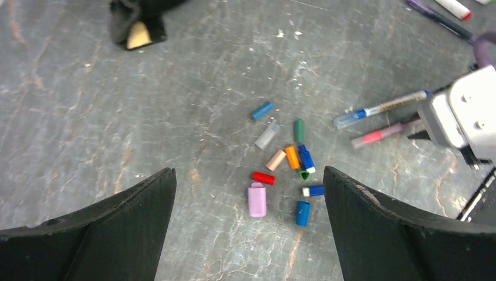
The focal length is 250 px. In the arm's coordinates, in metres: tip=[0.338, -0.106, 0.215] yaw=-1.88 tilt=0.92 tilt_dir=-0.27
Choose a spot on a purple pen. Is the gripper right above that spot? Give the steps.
Purple pen: at (448, 24)
Going straight down, the gripper lands at: (257, 159)
Gap right in the image ≈ 0.267 m
Gap up in the image ≈ 0.184 m
Image right, in the arm's axes = (cos(yaw), sin(yaw)) = (cos(-1.88), sin(-1.88)) = (-0.304, -0.953)
Image up, in the arm's axes = (-sin(yaw), cos(yaw)) = (0.953, -0.304)
Move = gap right × image right + gap up × image up = 0.267 × (-0.304, -0.953) + 0.184 × (0.953, -0.304) = (0.094, -0.310) m
Target = tip + move = (0.338, -0.106) + (0.094, -0.310) = (0.432, -0.416) m
Length of the move = √(0.094² + (-0.310)²) = 0.324 m
Lined up (within 0.02 m)? 0.324 ≥ 0.02, so no
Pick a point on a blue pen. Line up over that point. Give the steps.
Blue pen: at (354, 117)
Going straight down, the gripper lands at: (257, 159)
Gap right in the image ≈ 0.132 m
Gap up in the image ≈ 0.057 m
Image right, in the arm's axes = (cos(yaw), sin(yaw)) = (cos(-1.88), sin(-1.88)) = (-0.304, -0.953)
Image up, in the arm's axes = (-sin(yaw), cos(yaw)) = (0.953, -0.304)
Move = gap right × image right + gap up × image up = 0.132 × (-0.304, -0.953) + 0.057 × (0.953, -0.304) = (0.014, -0.143) m
Target = tip + move = (0.338, -0.106) + (0.014, -0.143) = (0.352, -0.249) m
Length of the move = √(0.014² + (-0.143)²) = 0.144 m
Lined up to begin with (within 0.02 m)? 0.144 ≥ 0.02, so no
